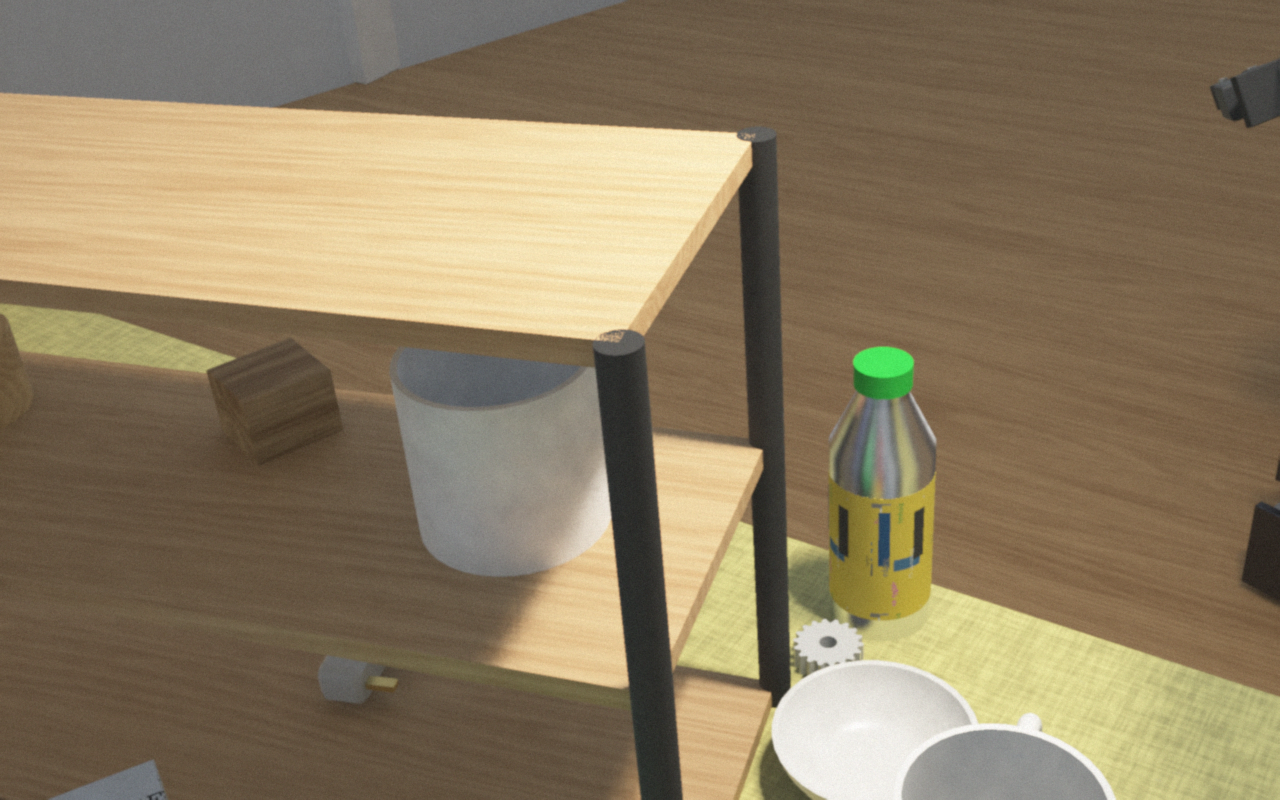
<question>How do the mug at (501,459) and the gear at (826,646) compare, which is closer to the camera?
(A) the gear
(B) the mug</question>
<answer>B</answer>
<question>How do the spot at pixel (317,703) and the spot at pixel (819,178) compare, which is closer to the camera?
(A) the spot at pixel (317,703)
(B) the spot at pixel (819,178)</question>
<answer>A</answer>
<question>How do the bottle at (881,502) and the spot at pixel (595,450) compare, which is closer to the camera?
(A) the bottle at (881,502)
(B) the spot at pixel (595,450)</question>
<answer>B</answer>
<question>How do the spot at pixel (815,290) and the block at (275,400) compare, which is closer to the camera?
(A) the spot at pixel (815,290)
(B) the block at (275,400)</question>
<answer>B</answer>
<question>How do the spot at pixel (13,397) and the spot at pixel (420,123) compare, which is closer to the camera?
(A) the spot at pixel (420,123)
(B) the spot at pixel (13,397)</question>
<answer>A</answer>
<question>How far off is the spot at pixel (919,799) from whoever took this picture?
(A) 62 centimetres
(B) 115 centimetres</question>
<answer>A</answer>
